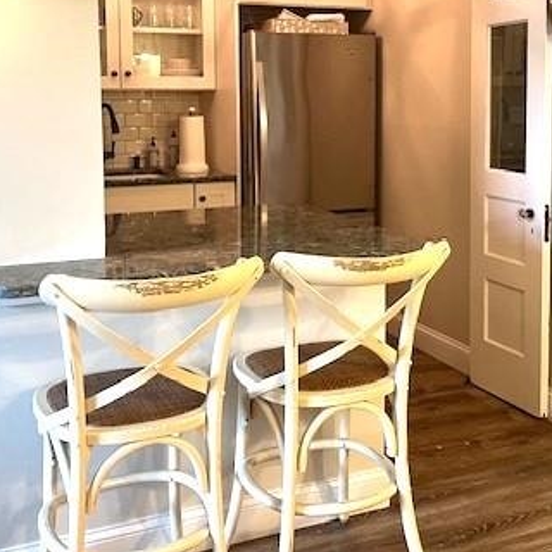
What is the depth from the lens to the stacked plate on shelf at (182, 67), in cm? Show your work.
Edges: (164, 69), (200, 69)
Real span across the view ≈ 21.2 cm
Apparent span = 200 - 164 = 36 px
Focal length ≈ 810 px
Depth = focal length * real span / apparent span = 810 * 21.2 / 36 = 477.0 cm
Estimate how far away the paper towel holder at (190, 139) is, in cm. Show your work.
Edges: (192, 109), (192, 178)
Real span across the view ≈ 38.9 cm
Apparent span = 178 - 109 = 69 px
Depth = focal length * real span / apparent span = 810 * 38.9 / 69 = 456.7 cm
